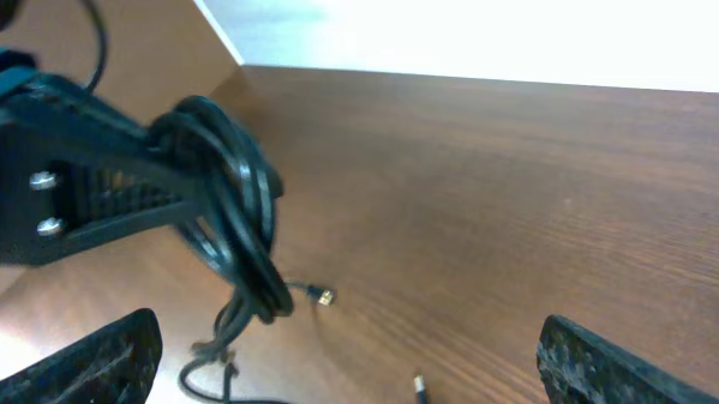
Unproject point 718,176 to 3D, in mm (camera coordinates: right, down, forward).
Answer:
(354, -25, 387)

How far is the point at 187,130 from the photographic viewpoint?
14.2cm

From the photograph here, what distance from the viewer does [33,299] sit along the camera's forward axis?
2.440 ft

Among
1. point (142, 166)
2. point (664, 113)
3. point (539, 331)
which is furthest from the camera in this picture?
point (664, 113)

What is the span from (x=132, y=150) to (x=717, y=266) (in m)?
0.45

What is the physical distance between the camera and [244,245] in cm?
12.6

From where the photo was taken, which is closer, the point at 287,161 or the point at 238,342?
the point at 238,342

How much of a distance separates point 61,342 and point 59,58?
1.815ft

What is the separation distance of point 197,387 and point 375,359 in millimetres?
231

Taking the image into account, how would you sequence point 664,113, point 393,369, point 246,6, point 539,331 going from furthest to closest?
point 246,6 > point 664,113 > point 393,369 > point 539,331

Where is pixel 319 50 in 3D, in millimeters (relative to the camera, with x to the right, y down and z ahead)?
(-84, -319, 813)

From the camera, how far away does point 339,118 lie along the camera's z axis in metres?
0.71

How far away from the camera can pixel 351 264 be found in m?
0.50

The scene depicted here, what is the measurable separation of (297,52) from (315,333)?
64.6cm

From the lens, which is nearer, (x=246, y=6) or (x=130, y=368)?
(x=130, y=368)

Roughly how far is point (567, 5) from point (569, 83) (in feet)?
0.38

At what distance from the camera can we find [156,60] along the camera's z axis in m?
0.90

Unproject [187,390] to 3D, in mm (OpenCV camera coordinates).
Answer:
(-210, 231, 475)

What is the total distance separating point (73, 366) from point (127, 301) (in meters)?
0.66

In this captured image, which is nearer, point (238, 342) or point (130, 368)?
point (130, 368)

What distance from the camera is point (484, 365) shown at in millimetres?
365

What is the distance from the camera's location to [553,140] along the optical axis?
0.49m

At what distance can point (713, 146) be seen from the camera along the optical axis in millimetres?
407
